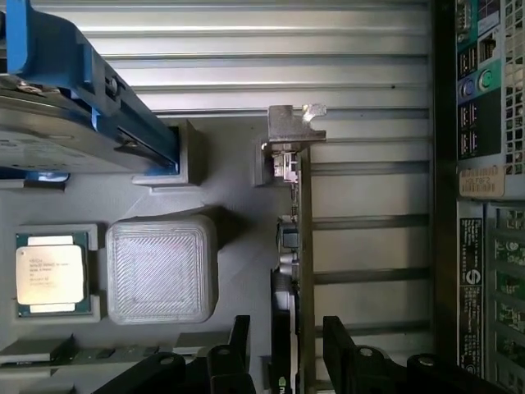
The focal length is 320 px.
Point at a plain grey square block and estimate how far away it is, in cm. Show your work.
Pixel: (162, 267)
Edge pixels: (161, 216), (163, 322)
Size in the image = √((163 − 161)² + (322 − 216)²) = 106 px
Physical size ≈ 2.8 cm
Depth = focal length × physical size / size in the image = 320 × 2.8 / 106 = 8.5 cm
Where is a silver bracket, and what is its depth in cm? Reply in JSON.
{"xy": [291, 125], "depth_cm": 10.5}
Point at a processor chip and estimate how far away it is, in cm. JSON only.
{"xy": [49, 275], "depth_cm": 20.1}
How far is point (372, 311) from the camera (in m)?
0.234
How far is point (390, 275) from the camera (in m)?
0.234
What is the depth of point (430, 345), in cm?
23.4
